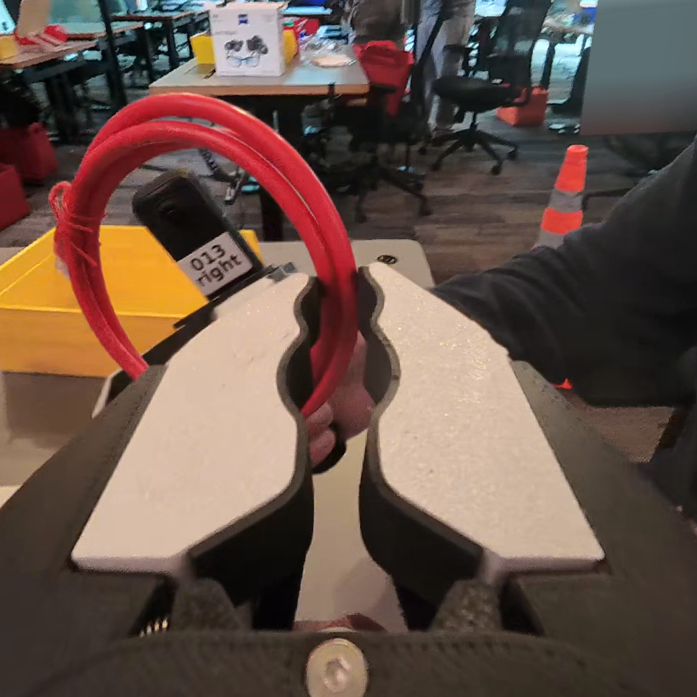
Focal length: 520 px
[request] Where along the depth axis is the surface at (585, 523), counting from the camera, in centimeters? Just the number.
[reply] 7
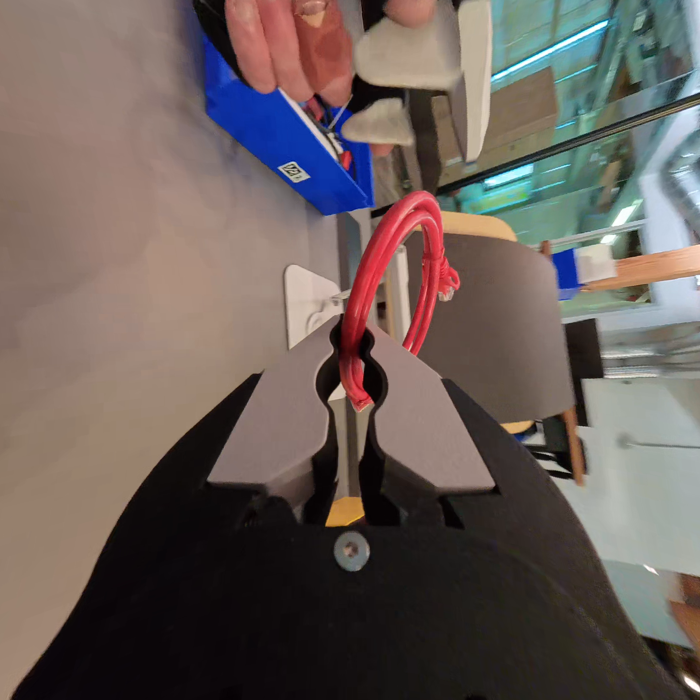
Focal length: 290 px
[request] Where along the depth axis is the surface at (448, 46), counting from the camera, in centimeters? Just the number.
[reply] 13
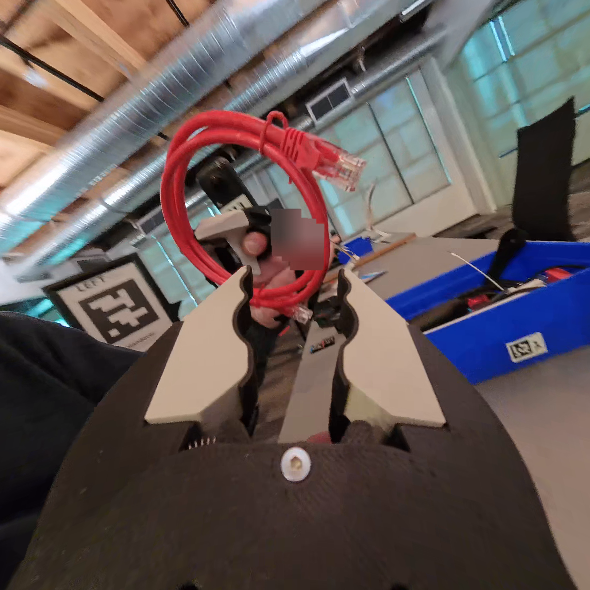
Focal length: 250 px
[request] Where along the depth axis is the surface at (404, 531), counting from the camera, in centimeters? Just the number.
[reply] 4
